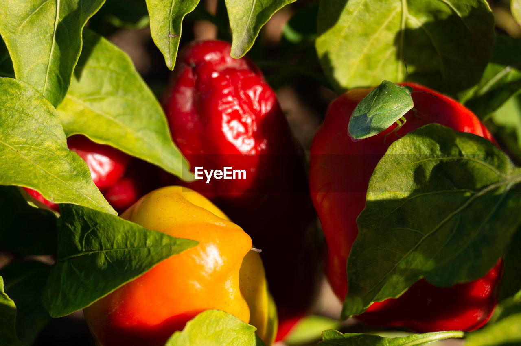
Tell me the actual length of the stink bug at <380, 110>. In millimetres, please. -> 15 mm.
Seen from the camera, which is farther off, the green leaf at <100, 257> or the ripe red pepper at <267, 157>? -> The ripe red pepper.
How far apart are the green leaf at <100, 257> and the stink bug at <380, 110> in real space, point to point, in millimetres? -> 58 mm.
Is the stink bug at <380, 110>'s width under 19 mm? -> Yep.
